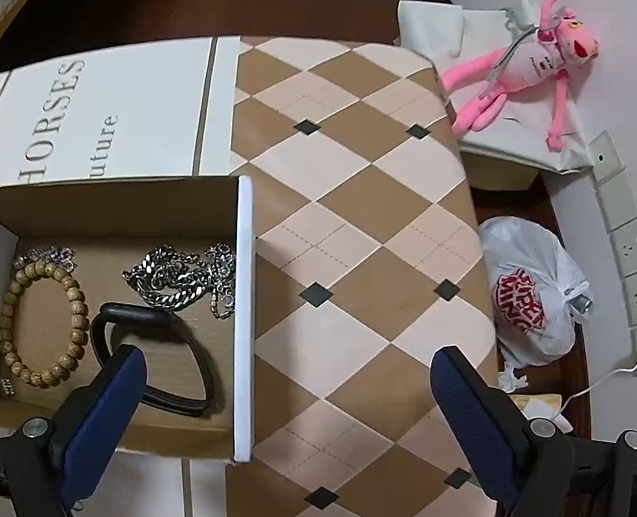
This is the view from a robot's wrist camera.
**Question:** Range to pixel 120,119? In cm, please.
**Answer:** 24.0 centimetres

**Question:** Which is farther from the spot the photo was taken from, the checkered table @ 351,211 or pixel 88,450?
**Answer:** The checkered table @ 351,211

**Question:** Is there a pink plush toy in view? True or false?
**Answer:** True

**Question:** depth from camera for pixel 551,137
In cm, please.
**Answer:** 59.0 centimetres

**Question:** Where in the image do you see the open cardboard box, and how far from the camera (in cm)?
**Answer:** 245,319, 13.7 centimetres

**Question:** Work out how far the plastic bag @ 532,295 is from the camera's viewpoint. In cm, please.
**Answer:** 50.9 centimetres

